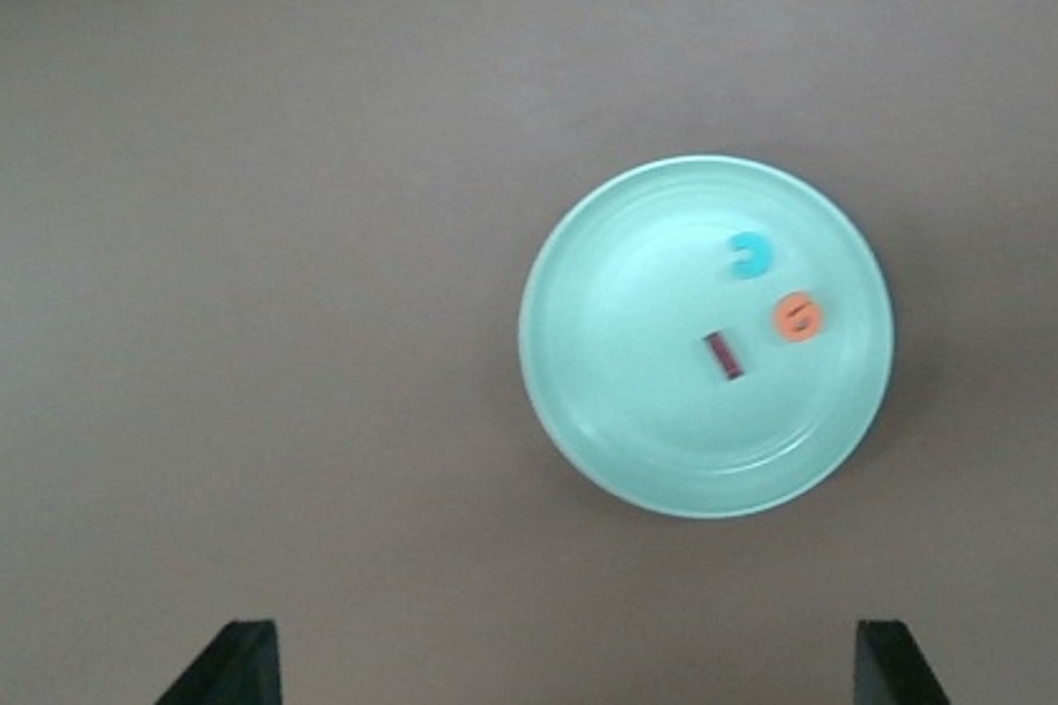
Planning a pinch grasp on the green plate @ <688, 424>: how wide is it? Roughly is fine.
The width across the green plate @ <688, 424> works out to 0.20 metres.

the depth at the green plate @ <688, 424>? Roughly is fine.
In camera coordinates, the green plate @ <688, 424> has a depth of 0.55 metres.

